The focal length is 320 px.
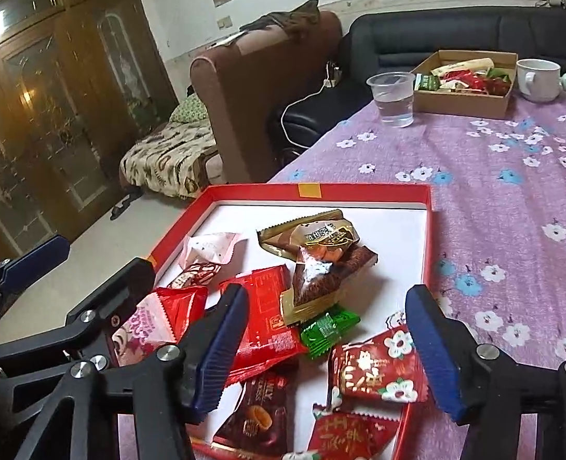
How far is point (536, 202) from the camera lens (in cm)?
23.9

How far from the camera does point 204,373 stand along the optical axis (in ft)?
0.252

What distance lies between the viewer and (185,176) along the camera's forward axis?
175.6cm

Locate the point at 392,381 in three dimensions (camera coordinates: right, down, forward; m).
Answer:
(0.057, 0.084, 0.154)

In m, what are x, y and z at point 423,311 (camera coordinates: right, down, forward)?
(0.046, 0.028, 0.096)

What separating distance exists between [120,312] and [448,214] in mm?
274

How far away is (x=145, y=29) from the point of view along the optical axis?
8.393 feet

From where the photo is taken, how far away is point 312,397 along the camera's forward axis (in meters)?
0.184

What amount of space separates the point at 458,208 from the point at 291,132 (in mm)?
1156

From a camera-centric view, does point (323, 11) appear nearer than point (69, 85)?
Yes

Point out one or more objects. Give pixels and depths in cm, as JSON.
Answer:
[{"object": "red tray", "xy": [317, 190], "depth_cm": 32.7}, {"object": "green candy", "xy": [329, 325], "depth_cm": 20.2}]

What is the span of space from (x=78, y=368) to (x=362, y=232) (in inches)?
10.13

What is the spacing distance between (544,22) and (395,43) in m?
0.758

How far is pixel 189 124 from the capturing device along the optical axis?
7.794 feet

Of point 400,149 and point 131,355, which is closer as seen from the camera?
point 131,355

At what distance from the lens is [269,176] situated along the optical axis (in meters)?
1.535

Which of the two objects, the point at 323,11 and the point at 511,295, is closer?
the point at 511,295

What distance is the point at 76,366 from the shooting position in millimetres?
73
